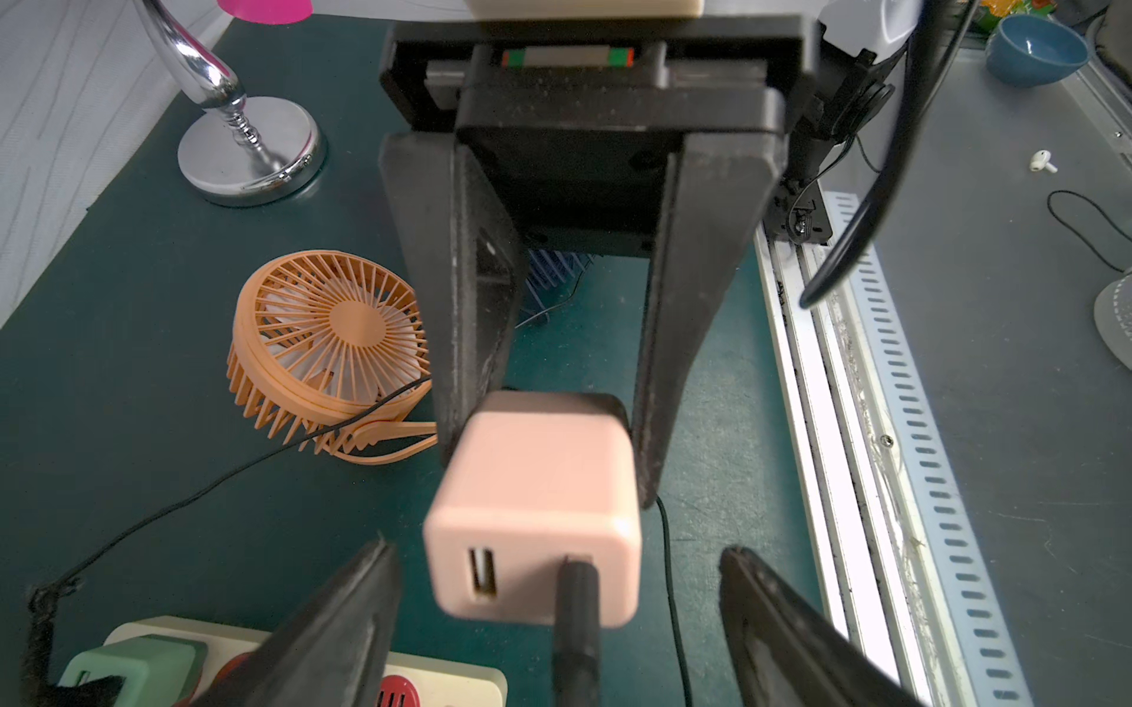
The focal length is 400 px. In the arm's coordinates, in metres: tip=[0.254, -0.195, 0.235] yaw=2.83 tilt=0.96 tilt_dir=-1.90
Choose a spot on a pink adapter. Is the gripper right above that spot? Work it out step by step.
Pink adapter: pixel (538, 490)
Going straight down, the gripper lands at: (561, 567)
Gap right in the image ≈ -0.005 m
Gap up in the image ≈ 0.012 m
Image right, in the arm's axes = (cos(yaw), sin(yaw)) = (cos(2.83), sin(2.83)) = (-0.952, 0.307)
Image up, in the arm's axes = (-sin(yaw), cos(yaw)) = (-0.307, -0.952)
Move = gap right × image right + gap up × image up = -0.005 × (-0.952, 0.307) + 0.012 × (-0.307, -0.952) = (0.001, -0.013) m
Target = tip + move = (0.254, -0.195) + (0.001, -0.013) = (0.255, -0.208) m
Length of the move = √(0.001² + (-0.013)²) = 0.013 m
Lined up (within 0.02 m)? 0.013 < 0.02, so yes
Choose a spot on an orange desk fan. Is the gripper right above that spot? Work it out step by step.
Orange desk fan: pixel (331, 348)
Going straight down, the gripper lands at: (561, 567)
Gap right in the image ≈ -0.142 m
Gap up in the image ≈ 0.116 m
Image right, in the arm's axes = (cos(yaw), sin(yaw)) = (cos(2.83), sin(2.83)) = (-0.952, 0.307)
Image up, in the arm's axes = (-sin(yaw), cos(yaw)) = (-0.307, -0.952)
Move = gap right × image right + gap up × image up = -0.142 × (-0.952, 0.307) + 0.116 × (-0.307, -0.952) = (0.100, -0.154) m
Target = tip + move = (0.254, -0.195) + (0.100, -0.154) = (0.354, -0.349) m
Length of the move = √(0.100² + (-0.154)²) = 0.184 m
Lined up (within 0.02 m)? 0.184 ≥ 0.02, so no
